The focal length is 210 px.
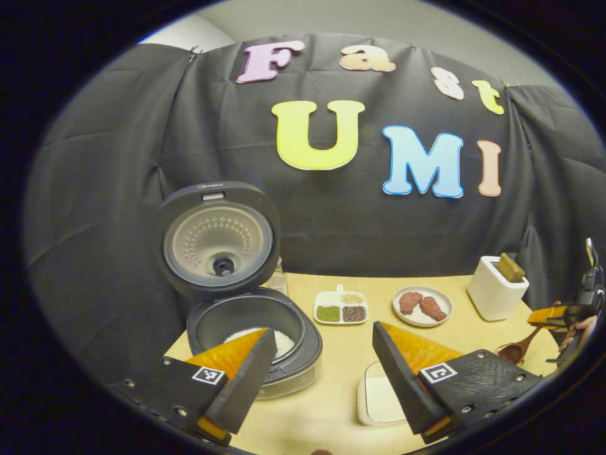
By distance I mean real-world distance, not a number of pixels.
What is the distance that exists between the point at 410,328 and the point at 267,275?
451 mm

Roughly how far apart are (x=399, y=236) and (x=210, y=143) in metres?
0.92

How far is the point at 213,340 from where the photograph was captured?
0.34m

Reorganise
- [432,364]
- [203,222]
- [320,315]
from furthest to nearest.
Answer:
[320,315] → [203,222] → [432,364]

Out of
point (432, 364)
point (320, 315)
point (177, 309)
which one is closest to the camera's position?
point (432, 364)

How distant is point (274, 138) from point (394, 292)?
0.82 m

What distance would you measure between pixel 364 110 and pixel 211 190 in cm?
70.3

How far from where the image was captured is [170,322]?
715 millimetres

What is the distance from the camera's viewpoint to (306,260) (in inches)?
33.09

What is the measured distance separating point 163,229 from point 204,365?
27.9cm

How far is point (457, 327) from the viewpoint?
411 mm

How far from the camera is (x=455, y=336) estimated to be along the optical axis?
0.38 metres

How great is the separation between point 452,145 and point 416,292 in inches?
27.75

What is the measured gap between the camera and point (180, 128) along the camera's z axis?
2.322ft

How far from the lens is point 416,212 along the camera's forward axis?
0.73 metres

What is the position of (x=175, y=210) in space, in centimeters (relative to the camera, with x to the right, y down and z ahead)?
(-20.3, -3.1, 27.3)

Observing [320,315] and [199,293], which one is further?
[320,315]

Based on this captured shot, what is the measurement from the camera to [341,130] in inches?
26.87

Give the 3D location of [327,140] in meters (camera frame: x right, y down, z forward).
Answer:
(0.088, -0.379, 0.706)

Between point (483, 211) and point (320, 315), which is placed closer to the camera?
point (320, 315)

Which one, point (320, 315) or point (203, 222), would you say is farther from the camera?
point (320, 315)

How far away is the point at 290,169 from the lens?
2.482ft

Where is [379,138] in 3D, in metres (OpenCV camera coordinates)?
(0.285, -0.399, 0.673)
